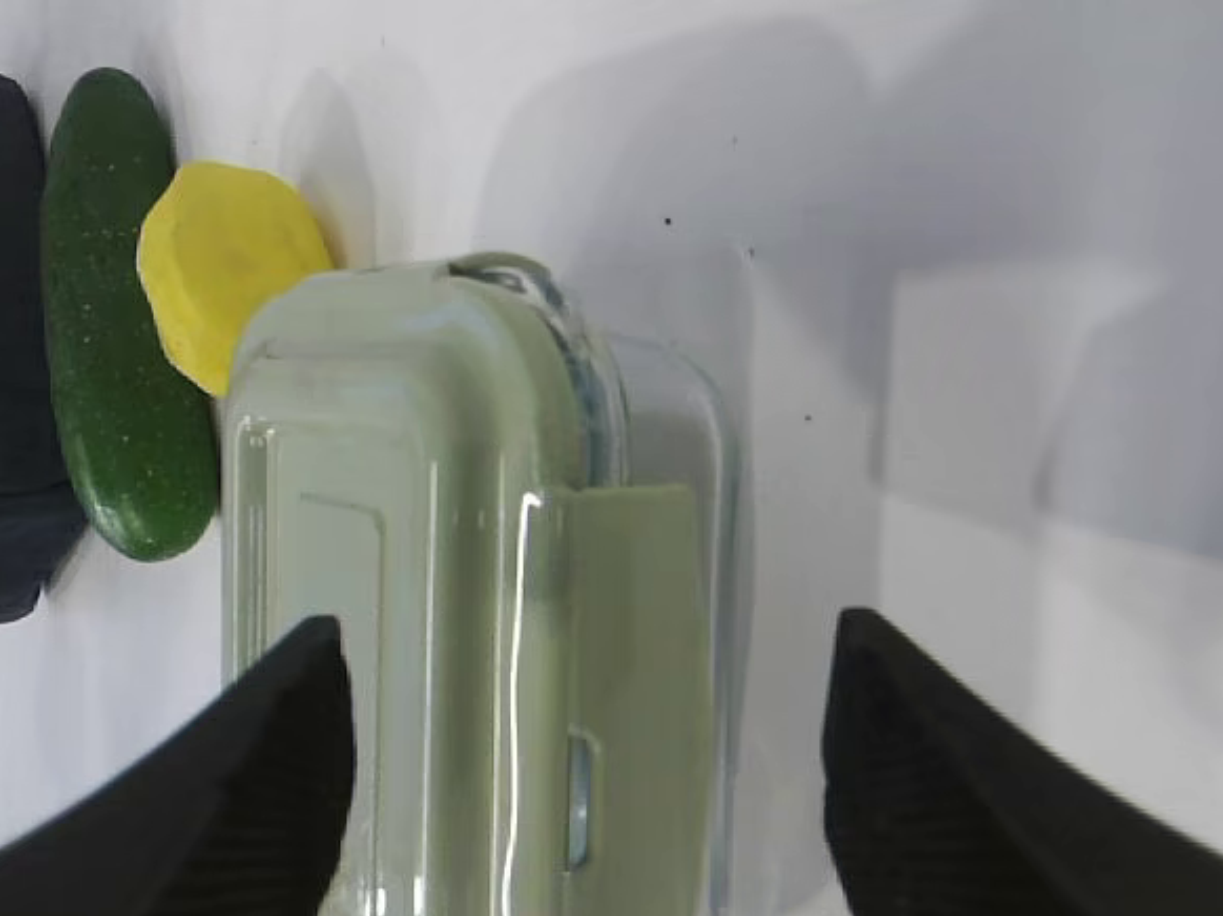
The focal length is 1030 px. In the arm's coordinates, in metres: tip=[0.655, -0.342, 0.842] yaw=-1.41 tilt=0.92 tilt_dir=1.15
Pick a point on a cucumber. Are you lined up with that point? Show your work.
Cucumber: pixel (135, 425)
Where the gripper would land if lowered straight down: (872, 629)
Gap right in the image ≈ -0.249 m
Gap up in the image ≈ 0.044 m
Image right, in the arm's axes = (cos(yaw), sin(yaw)) = (cos(-1.41), sin(-1.41)) = (0.160, -0.987)
Image up, in the arm's axes = (-sin(yaw), cos(yaw)) = (0.987, 0.160)
Move = gap right × image right + gap up × image up = -0.249 × (0.160, -0.987) + 0.044 × (0.987, 0.160) = (0.004, 0.253) m
Goal = tip + move = (0.655, -0.342) + (0.004, 0.253) = (0.659, -0.089) m
Length of the move = √(0.004² + 0.253²) = 0.253 m
Lined up (within 0.02 m)? 0.253 ≥ 0.02, so no
